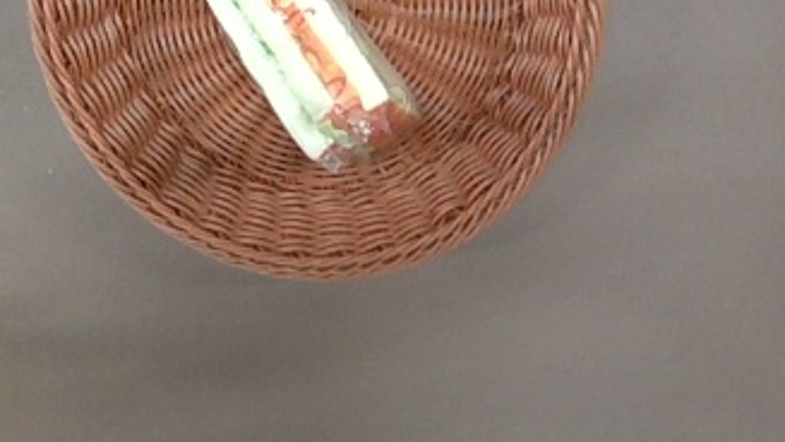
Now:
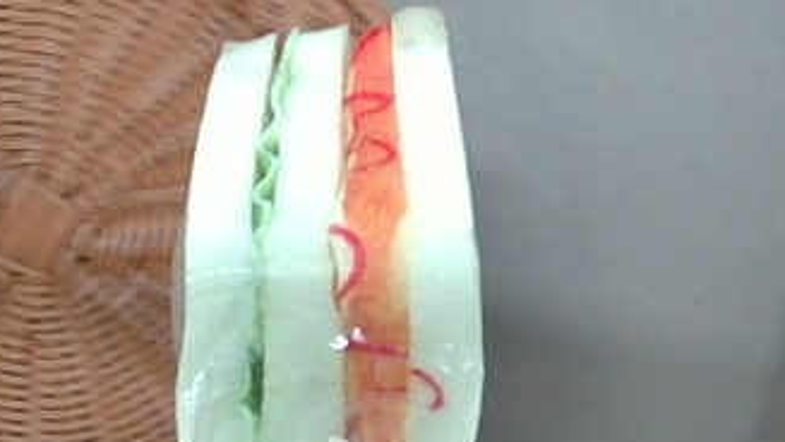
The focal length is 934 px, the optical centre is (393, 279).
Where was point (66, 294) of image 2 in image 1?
hidden
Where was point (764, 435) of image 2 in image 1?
out of view
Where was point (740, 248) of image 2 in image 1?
out of view
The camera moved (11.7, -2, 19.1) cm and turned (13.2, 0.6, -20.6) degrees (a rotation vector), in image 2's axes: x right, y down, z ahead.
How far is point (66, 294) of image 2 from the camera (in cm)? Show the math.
Match in image 1: hidden, so can't triangulate
Estimated depth ≈ 34.5 cm
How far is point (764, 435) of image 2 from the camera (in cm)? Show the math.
Match in image 1: out of view, so can't triangulate
Estimated depth ≈ 35.1 cm
